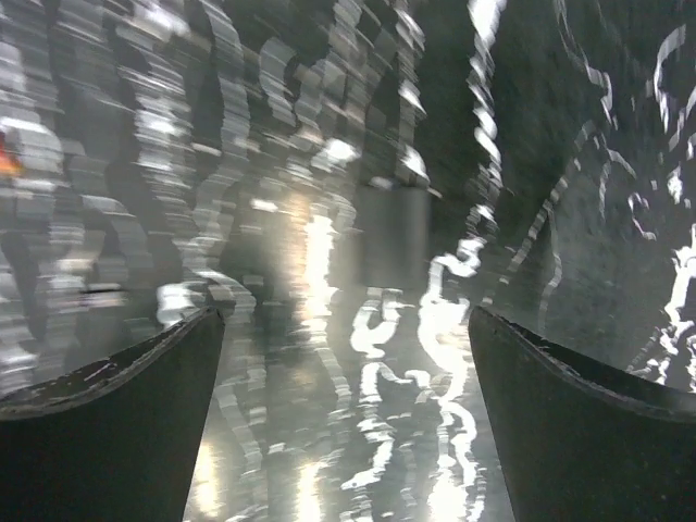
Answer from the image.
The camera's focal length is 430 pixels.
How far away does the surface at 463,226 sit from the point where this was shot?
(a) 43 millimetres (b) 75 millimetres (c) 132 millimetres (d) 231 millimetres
d
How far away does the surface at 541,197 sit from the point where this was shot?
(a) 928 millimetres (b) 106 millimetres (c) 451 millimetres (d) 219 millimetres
d
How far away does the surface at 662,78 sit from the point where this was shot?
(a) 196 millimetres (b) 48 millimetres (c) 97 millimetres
a
